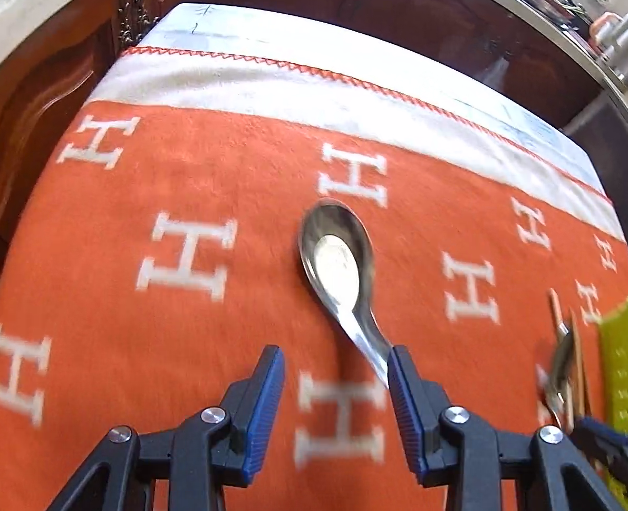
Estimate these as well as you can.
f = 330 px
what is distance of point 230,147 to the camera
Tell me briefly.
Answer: Relative to the camera, point 230,147 sits at a depth of 19.3 centimeters.
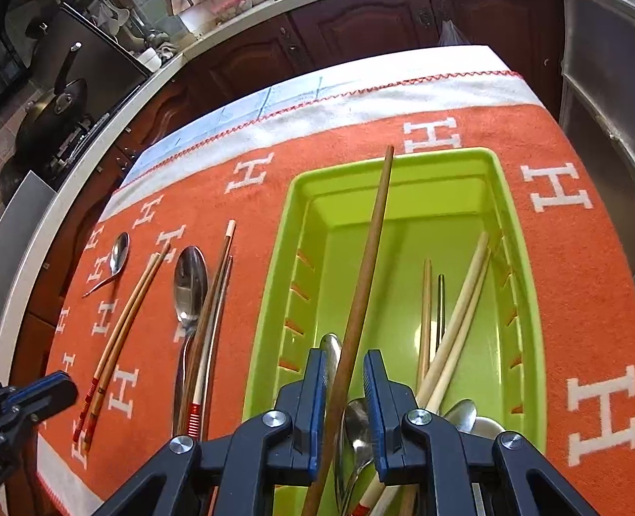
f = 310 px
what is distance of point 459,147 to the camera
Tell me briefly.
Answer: Relative to the camera, point 459,147 sits at a depth of 20.8 centimeters.
